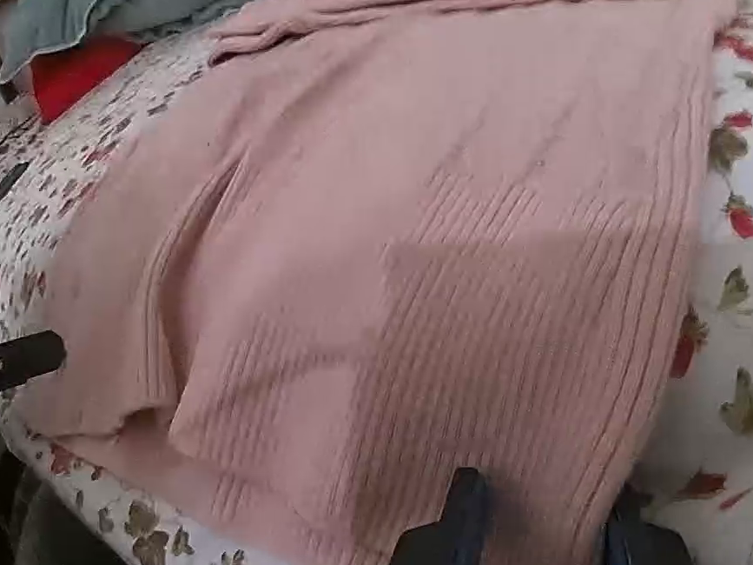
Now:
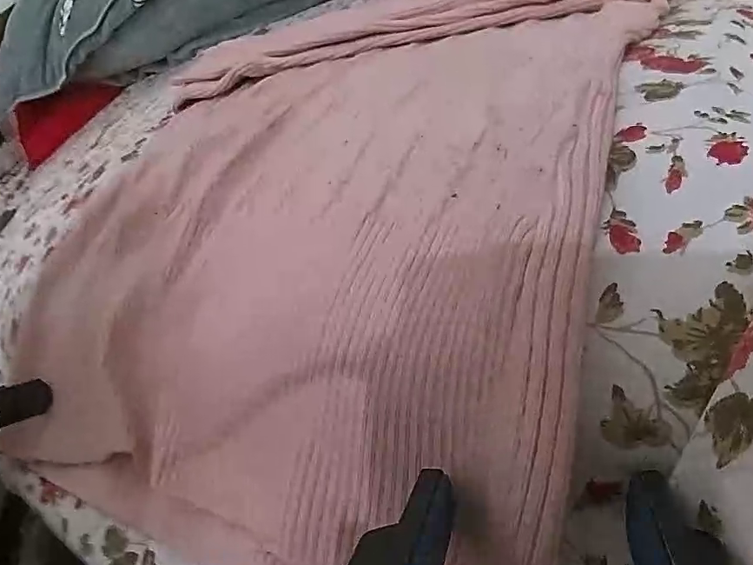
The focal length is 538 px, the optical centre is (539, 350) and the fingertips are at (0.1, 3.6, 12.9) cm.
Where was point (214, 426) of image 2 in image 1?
[256, 393]
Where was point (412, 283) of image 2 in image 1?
[500, 253]
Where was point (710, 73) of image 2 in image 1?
out of view
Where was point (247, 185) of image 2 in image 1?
[300, 139]
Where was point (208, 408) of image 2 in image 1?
[250, 374]
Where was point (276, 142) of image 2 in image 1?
[331, 99]
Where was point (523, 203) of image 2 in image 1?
[623, 182]
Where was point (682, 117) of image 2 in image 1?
out of view
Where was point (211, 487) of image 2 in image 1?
[250, 460]
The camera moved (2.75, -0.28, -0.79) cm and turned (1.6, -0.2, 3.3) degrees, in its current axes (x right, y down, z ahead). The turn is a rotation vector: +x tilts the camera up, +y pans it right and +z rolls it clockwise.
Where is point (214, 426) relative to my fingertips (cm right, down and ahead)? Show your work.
Same point in image 1: (256, 393)
Lens distortion: too large to triangulate
Depth ~ 14.1 cm
Right of the camera ~ -9.9 cm
Down from the camera ~ 2.3 cm
From the fingertips = (right, down, depth) - fingertips = (-9.9, 2.3, 14.1) - (0.1, 3.6, 12.9) = (-10.0, -1.3, 1.2) cm
Would the fingertips close on that exact spot? no
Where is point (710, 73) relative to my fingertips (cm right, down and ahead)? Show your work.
Same point in image 1: out of view, so can't triangulate
Depth ~ 16.7 cm
Right of the camera ~ 6.1 cm
Down from the camera ~ -9.9 cm
From the fingertips = (right, down, depth) - fingertips = (6.1, -9.9, 16.7) - (0.1, 3.6, 12.9) = (6.0, -13.5, 3.8) cm
Would the fingertips close on that exact spot? no
